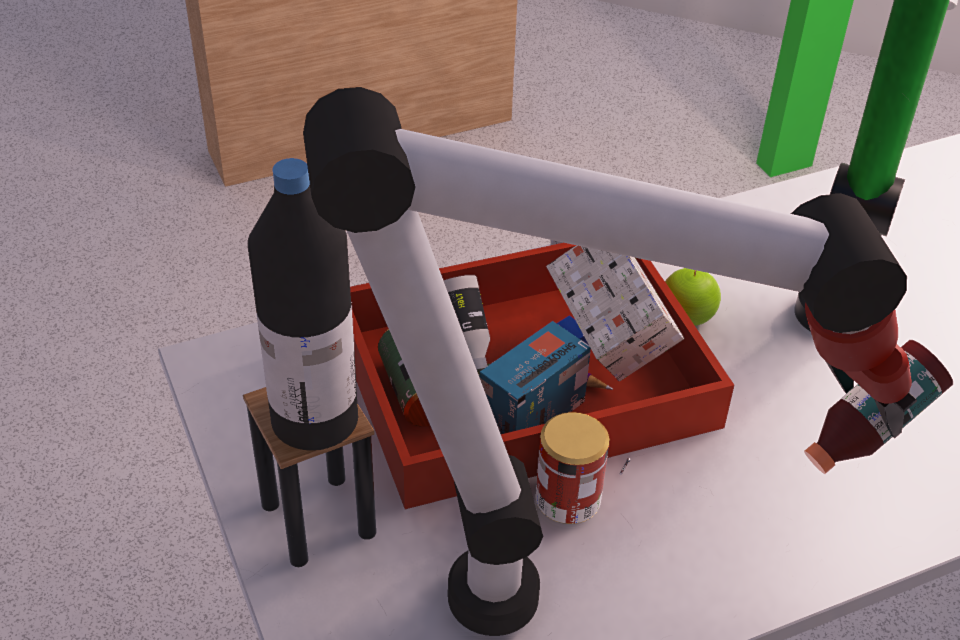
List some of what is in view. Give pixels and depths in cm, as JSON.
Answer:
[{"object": "can", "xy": [571, 467], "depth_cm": 133.3}]

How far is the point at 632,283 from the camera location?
1.48 metres

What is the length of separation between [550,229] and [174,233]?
225.4 centimetres

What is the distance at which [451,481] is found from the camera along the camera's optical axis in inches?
55.41

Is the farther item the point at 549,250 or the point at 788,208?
the point at 788,208

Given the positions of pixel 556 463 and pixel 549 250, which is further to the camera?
pixel 549 250

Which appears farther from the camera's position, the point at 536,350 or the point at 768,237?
the point at 536,350

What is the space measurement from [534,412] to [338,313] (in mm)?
381

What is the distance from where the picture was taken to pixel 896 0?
132.7 centimetres

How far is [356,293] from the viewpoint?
1569 mm

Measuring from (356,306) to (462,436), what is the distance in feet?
1.69

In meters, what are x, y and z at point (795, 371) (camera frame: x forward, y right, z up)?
(1.587, 0.397, -0.065)

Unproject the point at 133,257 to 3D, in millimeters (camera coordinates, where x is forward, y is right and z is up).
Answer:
(2959, -814, 147)

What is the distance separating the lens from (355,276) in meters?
2.93

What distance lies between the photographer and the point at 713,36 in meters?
3.75

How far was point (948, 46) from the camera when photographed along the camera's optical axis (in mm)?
3588

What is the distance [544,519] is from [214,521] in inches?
45.79

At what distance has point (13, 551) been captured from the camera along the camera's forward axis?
2.34 m
